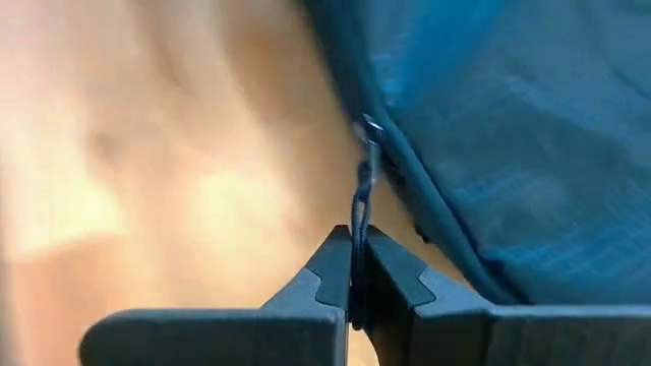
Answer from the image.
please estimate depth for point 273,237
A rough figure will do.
172 millimetres.
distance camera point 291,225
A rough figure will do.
176 millimetres.
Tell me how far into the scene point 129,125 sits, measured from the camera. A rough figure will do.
181 millimetres.
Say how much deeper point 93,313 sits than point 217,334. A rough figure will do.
113 millimetres.
